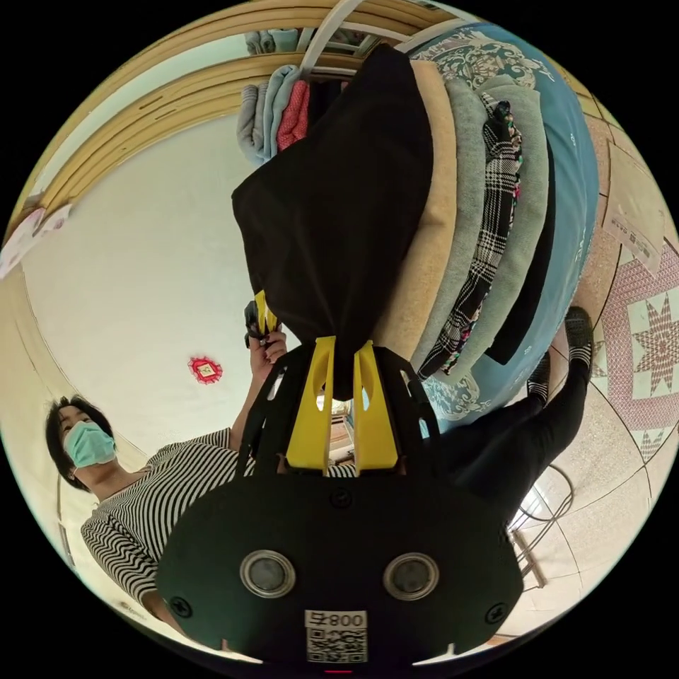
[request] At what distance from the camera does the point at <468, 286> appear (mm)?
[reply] About 170 mm
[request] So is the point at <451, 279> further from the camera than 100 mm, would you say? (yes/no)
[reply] Yes
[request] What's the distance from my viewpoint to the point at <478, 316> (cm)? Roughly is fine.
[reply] About 18 cm
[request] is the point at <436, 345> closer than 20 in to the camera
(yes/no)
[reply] Yes
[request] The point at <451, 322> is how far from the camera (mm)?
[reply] About 194 mm
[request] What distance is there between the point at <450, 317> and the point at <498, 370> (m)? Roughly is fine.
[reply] About 0.31 m
